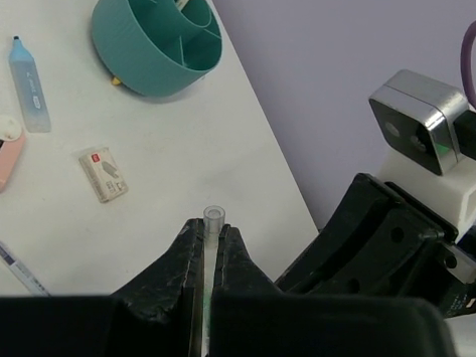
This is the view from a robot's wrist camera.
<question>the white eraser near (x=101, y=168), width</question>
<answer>roughly 0.033 m</answer>
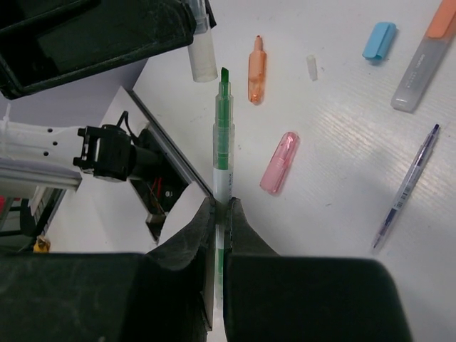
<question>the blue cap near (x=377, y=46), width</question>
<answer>roughly 0.023 m</answer>
